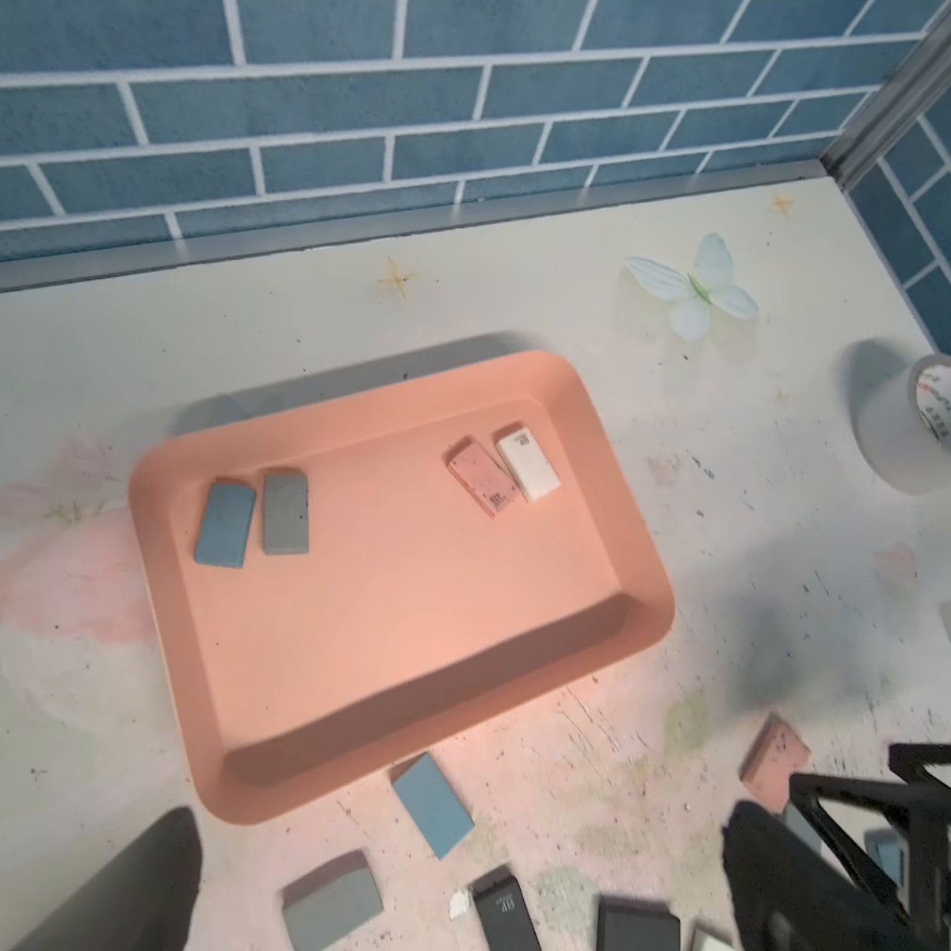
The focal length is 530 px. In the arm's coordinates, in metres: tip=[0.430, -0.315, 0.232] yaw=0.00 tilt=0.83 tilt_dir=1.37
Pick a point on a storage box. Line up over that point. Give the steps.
Storage box: at (648, 609)
Spot straight below the gripper: (376, 745)
Error right in the picture ≈ 0.163 m
Error up in the picture ≈ 0.072 m
Picture right, in the arm's axes = (cos(yaw), sin(yaw)) = (cos(0.00), sin(0.00)) = (1.000, 0.000)
Picture up, in the arm's axes = (-sin(yaw), cos(yaw)) = (0.000, 1.000)
Move = error right × picture right + error up × picture up = 0.163 × (1.000, 0.000) + 0.072 × (0.000, 1.000) = (0.163, 0.072) m
New position = tip + move = (0.430, -0.315) + (0.163, 0.072) = (0.593, -0.243) m
Length of the move = √(0.163² + 0.072²) = 0.178 m
Lined up before the move (within 0.02 m)? 0.178 ≥ 0.02, so no
